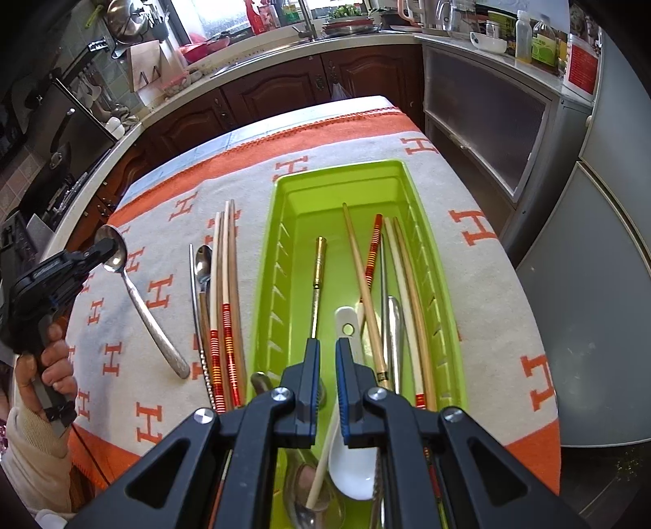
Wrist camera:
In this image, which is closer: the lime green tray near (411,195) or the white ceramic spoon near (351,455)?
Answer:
The white ceramic spoon
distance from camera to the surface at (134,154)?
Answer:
603 mm
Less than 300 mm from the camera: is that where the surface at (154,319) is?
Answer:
Yes
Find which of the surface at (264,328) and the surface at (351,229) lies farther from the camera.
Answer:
The surface at (351,229)
